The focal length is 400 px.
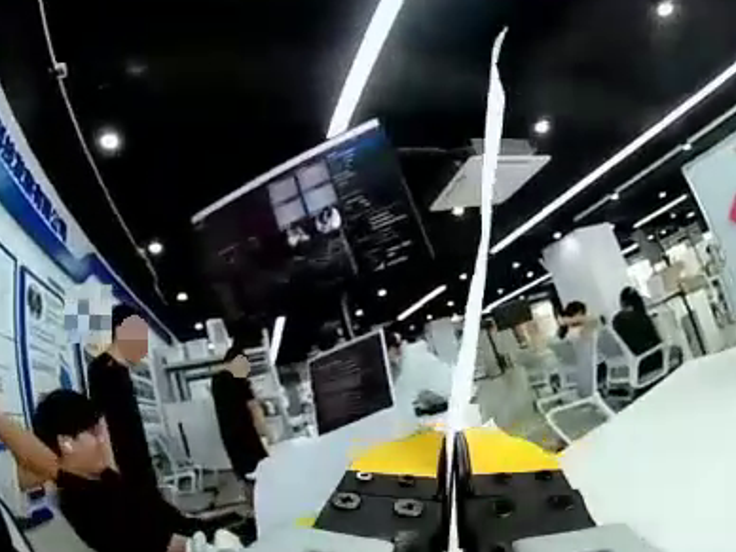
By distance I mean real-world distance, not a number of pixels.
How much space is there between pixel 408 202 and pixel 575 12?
94.63 inches

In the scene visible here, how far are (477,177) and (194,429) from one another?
3887mm

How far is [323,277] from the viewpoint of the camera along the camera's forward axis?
94.4 centimetres

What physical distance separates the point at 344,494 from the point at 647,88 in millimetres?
4188

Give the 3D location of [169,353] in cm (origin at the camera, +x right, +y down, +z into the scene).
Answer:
(-250.0, 97.1, 447.4)

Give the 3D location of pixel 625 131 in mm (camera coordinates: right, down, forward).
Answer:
(2735, -1575, 3466)

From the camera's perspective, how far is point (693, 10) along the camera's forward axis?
1.818 m

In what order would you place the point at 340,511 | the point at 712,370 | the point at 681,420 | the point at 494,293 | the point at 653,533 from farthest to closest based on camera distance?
the point at 494,293, the point at 712,370, the point at 681,420, the point at 653,533, the point at 340,511

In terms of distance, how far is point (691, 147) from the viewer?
3.769 meters

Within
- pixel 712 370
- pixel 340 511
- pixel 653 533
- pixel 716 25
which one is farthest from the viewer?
pixel 716 25

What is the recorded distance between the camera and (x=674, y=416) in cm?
57.7

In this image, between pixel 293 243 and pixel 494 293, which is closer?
pixel 293 243

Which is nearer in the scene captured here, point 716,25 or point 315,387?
point 315,387

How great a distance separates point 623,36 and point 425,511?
3465 millimetres

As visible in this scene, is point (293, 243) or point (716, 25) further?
point (716, 25)

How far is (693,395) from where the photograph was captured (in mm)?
621

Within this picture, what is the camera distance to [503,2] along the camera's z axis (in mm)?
1997

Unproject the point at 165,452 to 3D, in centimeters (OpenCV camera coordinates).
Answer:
(-204.8, 170.0, 327.2)

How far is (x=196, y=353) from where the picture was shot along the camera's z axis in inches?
175.04

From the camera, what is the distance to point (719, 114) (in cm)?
311.4

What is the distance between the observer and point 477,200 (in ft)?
12.671

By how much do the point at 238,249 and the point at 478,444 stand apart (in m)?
0.989

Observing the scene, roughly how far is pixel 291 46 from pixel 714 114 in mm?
4728
